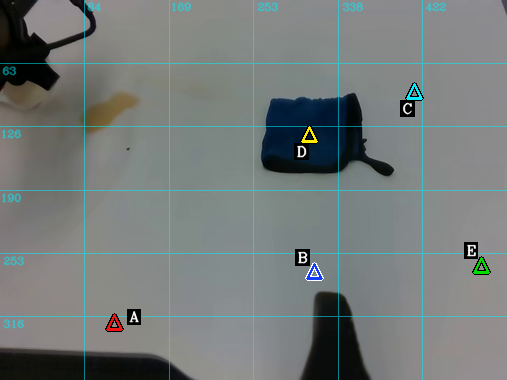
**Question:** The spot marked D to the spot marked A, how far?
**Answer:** Roughly 308 mm.

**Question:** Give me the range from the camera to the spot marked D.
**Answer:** Roughly 586 mm.

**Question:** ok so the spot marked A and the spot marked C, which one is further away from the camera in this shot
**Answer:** The spot marked C.

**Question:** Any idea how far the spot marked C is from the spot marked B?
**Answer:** Roughly 290 mm.

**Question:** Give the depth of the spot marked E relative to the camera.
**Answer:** Roughly 499 mm.

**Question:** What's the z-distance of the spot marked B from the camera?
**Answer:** Roughly 501 mm.

